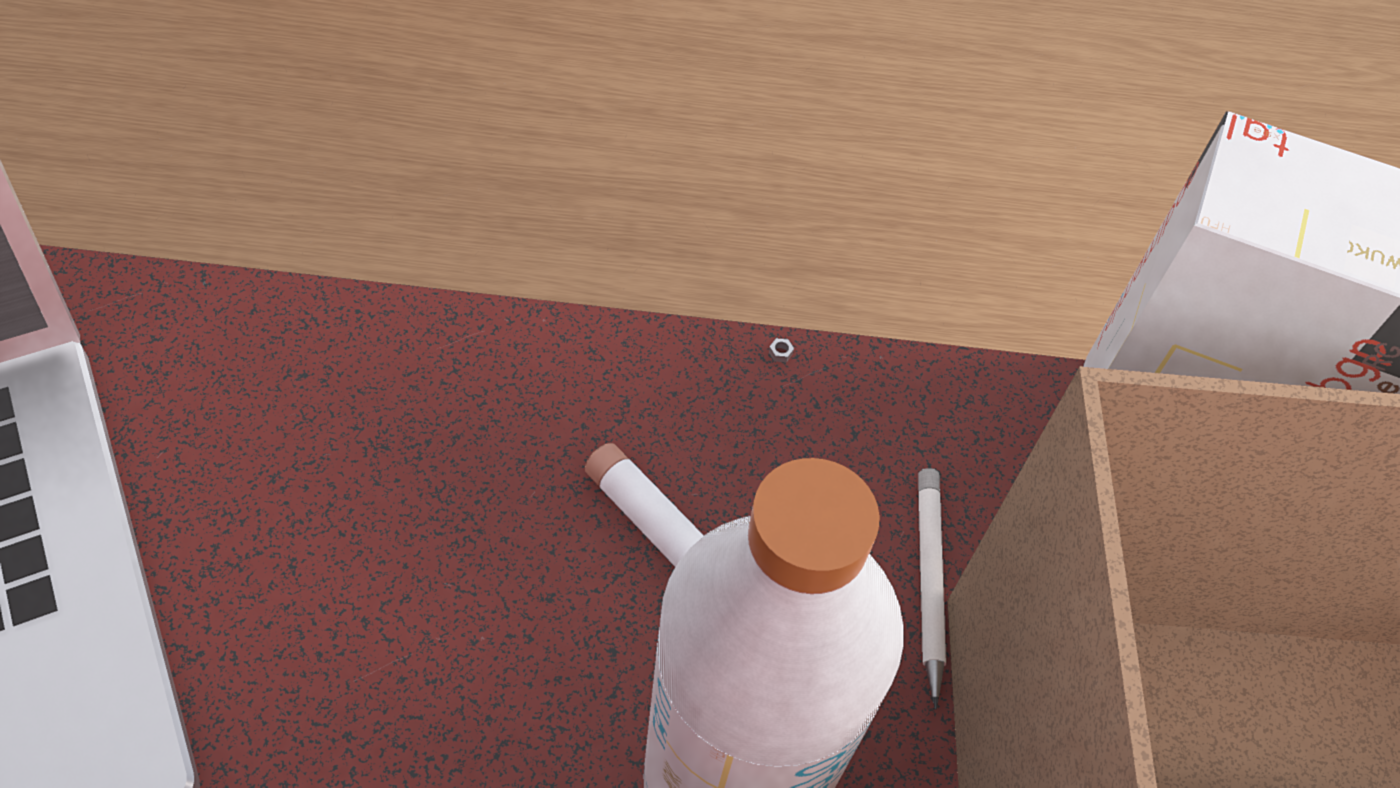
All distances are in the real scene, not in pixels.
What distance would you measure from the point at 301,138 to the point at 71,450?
1.40 metres

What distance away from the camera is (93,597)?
1.577 ft

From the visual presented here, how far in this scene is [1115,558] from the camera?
0.34 meters

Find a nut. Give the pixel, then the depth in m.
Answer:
(783,345), 0.582 m

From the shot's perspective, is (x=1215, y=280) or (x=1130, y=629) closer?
(x=1130, y=629)

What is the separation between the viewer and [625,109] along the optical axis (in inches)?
74.65

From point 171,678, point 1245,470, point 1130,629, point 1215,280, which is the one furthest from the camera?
point 171,678

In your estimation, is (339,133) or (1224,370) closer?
(1224,370)

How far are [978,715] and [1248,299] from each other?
17.8 centimetres

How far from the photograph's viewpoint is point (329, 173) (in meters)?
1.78

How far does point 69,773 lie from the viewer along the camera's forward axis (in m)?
0.44

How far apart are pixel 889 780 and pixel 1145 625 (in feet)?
0.42

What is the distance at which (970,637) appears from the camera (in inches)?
18.79

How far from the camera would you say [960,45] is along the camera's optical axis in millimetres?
2030

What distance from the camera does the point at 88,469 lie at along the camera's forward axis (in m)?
0.51

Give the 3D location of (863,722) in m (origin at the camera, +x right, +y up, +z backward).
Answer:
(0.045, -0.090, -0.343)

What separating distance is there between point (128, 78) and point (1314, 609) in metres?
1.83

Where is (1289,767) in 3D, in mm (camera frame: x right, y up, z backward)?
(229, -145, -486)
